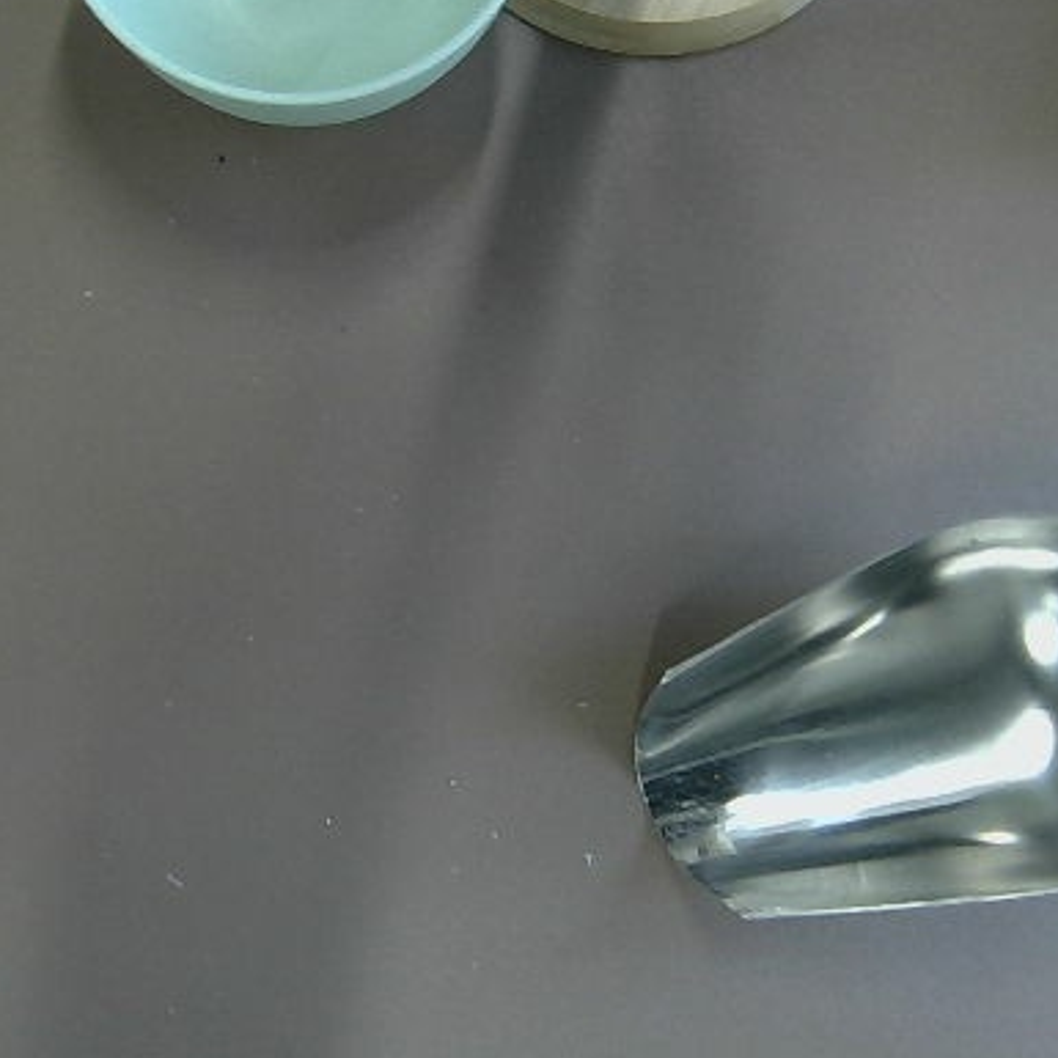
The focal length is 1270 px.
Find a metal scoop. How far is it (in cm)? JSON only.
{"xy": [985, 715], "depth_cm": 33.5}
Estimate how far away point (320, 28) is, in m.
0.39
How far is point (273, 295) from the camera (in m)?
0.39
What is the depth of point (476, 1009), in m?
0.36
